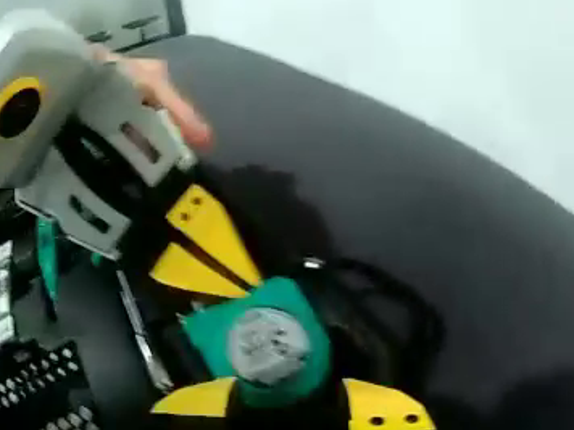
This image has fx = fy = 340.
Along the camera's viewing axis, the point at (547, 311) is 158 millimetres out.
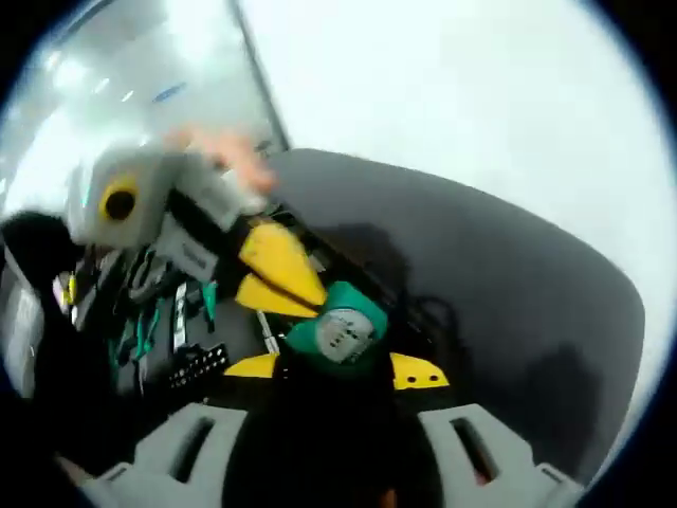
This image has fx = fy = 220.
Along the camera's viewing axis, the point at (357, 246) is 236 millimetres out.
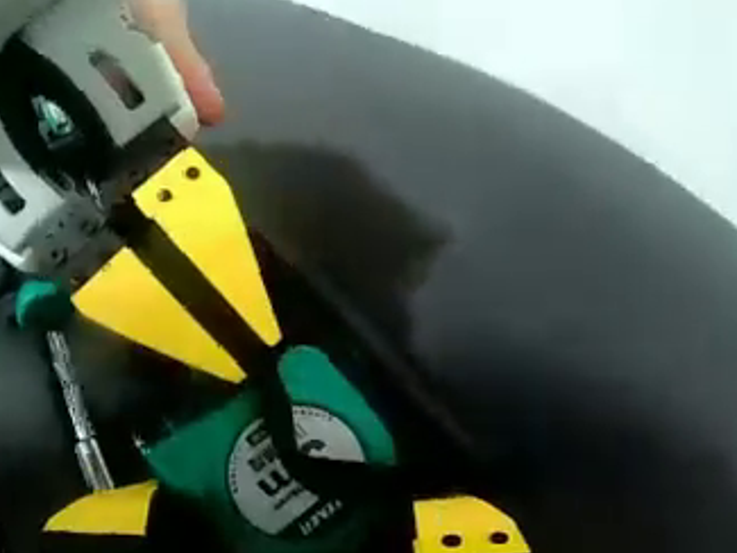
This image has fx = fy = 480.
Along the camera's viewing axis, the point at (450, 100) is 307 millimetres out.
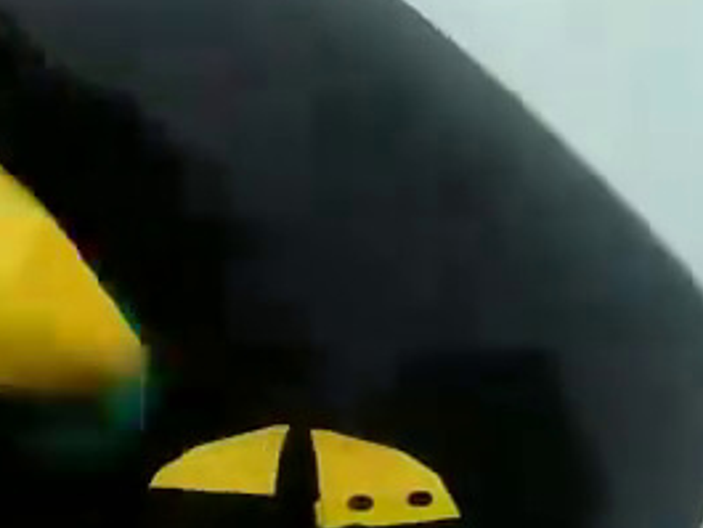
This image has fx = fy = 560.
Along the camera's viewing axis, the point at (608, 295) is 255 millimetres out.
